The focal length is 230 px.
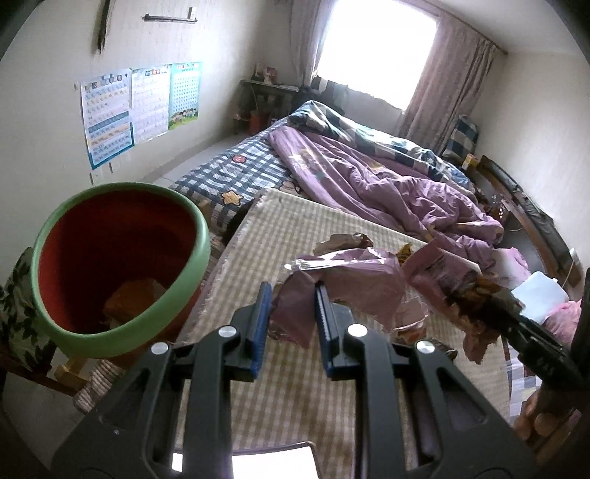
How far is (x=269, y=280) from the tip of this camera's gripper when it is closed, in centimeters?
15.0

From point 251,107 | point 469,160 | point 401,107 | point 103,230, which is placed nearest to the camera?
point 103,230

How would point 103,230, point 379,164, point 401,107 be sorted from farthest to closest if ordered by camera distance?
point 401,107 > point 379,164 > point 103,230

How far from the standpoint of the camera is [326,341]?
0.07 m

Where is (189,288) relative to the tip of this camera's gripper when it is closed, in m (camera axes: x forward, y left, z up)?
(0.044, 0.089, -0.015)

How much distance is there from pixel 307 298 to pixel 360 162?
1.45 m

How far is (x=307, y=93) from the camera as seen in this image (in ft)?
7.37

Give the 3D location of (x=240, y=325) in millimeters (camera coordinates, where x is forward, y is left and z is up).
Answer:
(84, 21, -38)

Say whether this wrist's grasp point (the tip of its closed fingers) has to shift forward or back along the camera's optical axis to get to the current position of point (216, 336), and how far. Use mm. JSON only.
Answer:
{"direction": "back", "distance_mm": 57}

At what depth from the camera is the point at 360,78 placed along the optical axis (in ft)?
7.22

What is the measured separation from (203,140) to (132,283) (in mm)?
2162

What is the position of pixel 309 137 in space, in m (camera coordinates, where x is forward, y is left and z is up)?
(1.537, -0.117, 0.667)

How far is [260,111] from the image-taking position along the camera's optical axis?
258.8 cm

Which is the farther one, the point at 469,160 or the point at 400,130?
the point at 400,130

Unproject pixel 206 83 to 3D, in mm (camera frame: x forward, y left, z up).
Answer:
(1687, 814, 1380)

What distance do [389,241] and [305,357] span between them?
271mm

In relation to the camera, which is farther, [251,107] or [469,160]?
[251,107]

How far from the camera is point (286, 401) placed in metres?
0.17

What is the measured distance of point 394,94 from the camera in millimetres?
2193

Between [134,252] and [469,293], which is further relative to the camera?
[134,252]

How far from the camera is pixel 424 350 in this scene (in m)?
0.06

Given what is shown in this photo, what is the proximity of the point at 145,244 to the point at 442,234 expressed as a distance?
1.15m

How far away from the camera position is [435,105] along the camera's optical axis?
2008mm

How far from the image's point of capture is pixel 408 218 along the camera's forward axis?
0.98 m

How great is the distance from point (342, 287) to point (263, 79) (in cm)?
302.3

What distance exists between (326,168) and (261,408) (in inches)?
48.50

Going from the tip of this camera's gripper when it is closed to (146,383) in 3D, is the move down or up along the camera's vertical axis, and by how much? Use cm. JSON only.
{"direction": "down", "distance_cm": 1.7}
